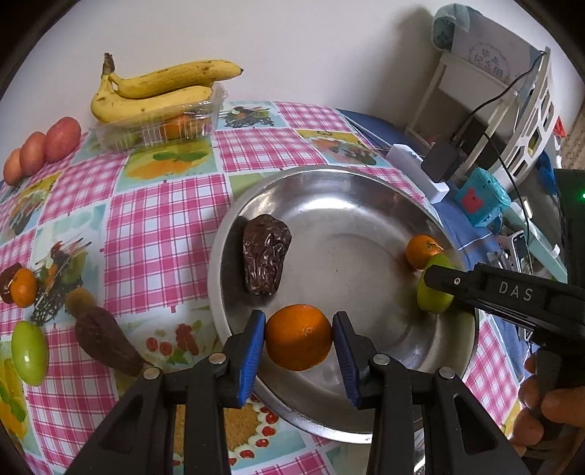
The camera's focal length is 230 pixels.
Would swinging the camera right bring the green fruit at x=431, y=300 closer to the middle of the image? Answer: yes
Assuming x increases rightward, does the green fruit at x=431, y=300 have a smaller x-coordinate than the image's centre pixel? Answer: no
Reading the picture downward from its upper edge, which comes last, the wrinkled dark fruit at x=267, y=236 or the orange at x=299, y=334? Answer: the orange
